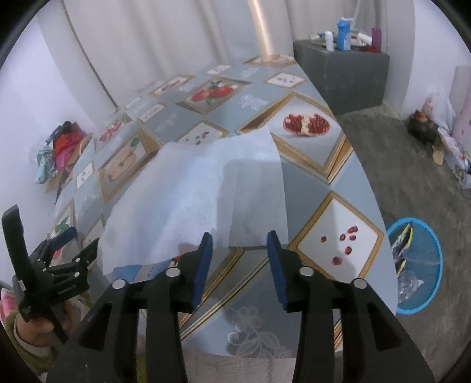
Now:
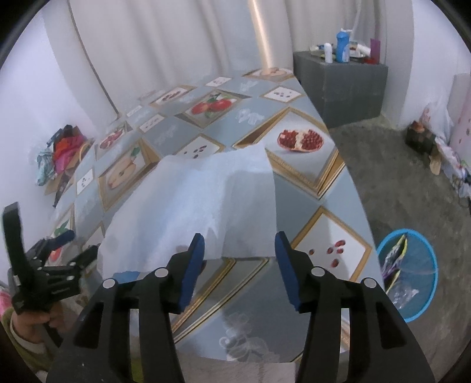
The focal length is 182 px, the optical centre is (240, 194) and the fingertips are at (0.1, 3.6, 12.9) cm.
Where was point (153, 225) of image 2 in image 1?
[155, 216]
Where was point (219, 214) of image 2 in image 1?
[224, 202]
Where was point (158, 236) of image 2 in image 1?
[160, 227]
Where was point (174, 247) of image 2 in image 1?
[177, 237]
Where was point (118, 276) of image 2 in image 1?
[119, 271]
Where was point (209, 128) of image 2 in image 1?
[211, 114]
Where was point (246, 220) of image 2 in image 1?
[253, 206]
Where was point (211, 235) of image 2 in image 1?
[217, 224]
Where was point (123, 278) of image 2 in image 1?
[125, 273]
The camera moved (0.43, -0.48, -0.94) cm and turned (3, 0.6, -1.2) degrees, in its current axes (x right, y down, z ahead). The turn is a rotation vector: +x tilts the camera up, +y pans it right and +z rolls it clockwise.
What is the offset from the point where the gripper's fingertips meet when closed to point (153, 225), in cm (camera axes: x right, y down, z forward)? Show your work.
Match in image 1: (155, 216)
Lens distortion: small
With the camera's turn undone = (155, 216) rotated by (-3, -0.6, 1.2) degrees = (151, 224)
Disparity in x = 151 - 153 = -2 px, too small to triangulate
Depth by eye ~ 15.4 cm
Right of the camera ~ -8.1 cm
Down from the camera ~ 2.9 cm
Offset = (right, down, depth) - fingertips = (-8.1, 2.9, 15.4) - (0.1, 3.6, 12.9) = (-8.2, -0.7, 2.5) cm
Between the fingers? no
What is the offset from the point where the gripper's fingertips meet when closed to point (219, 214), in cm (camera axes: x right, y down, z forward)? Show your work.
Match in image 1: (224, 202)
Lens distortion: small
With the camera's turn undone = (224, 202) rotated by (-3, -0.6, 1.2) degrees = (222, 211)
Disparity in x = 222 - 219 = 3 px, too small to triangulate
Depth by eye ~ 17.1 cm
Right of the camera = (x - centre x) * depth / focal length = (219 - 240) * 17.1 / 182 = -2.0 cm
Down from the camera = (y - centre y) * depth / focal length = (214 - 194) * 17.1 / 182 = 1.9 cm
Offset = (right, down, depth) - fingertips = (-2.0, 1.9, 17.1) - (0.1, 3.6, 12.9) = (-2.1, -1.7, 4.2) cm
Between the fingers? no
